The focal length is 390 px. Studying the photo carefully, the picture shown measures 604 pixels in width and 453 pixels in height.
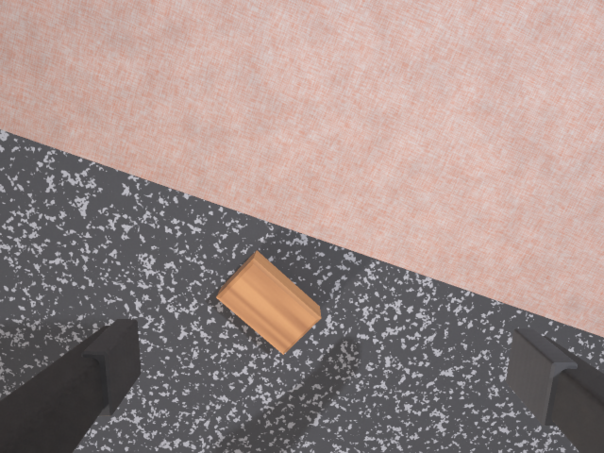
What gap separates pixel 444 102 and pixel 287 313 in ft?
2.312

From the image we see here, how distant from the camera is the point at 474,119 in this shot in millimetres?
754

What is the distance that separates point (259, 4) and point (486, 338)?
716 millimetres

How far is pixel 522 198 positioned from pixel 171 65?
733mm

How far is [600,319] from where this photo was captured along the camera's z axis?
2.773 ft

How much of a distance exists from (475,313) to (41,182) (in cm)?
19.5

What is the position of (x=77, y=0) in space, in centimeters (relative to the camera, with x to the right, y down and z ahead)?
(-40.4, -40.7, 70.4)

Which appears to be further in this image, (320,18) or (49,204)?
(320,18)

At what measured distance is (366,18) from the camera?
2.344 ft

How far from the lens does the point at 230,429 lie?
7.39 inches

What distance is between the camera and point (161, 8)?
70.8 centimetres

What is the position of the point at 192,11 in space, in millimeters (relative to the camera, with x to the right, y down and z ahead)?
(-200, -390, 709)

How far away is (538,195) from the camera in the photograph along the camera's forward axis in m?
0.787

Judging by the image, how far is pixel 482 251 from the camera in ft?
2.659

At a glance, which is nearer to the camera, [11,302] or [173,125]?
[11,302]

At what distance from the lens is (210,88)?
0.738 meters

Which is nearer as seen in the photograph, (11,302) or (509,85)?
(11,302)
